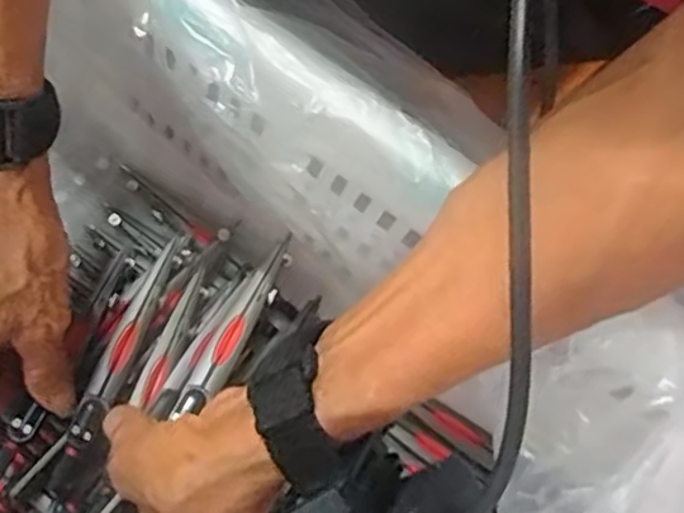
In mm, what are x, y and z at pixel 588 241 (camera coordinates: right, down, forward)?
(65, -6, 224)

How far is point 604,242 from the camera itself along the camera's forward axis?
222mm

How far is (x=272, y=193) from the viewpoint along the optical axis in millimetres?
363

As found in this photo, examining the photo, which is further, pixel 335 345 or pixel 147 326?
pixel 147 326

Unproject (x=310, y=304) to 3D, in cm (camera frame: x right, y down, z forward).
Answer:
(-1.9, 2.4, 41.0)

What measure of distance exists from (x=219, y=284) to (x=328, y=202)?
0.323 feet

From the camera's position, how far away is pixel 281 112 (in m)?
0.281

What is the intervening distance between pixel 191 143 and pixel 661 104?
235 millimetres

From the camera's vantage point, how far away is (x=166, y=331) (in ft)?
1.242

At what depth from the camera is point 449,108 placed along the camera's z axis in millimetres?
300

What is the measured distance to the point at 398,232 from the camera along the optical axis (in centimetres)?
32.3

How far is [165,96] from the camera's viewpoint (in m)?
0.352

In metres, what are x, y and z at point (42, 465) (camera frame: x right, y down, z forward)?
(-0.141, 0.097, 0.355)

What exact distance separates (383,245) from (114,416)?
0.472ft

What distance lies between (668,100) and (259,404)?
0.506 ft

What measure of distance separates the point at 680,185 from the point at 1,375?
286 millimetres

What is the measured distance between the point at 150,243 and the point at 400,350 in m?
0.207

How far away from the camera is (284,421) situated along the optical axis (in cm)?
25.7

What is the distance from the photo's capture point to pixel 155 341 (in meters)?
0.380

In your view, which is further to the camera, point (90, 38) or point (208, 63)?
point (90, 38)
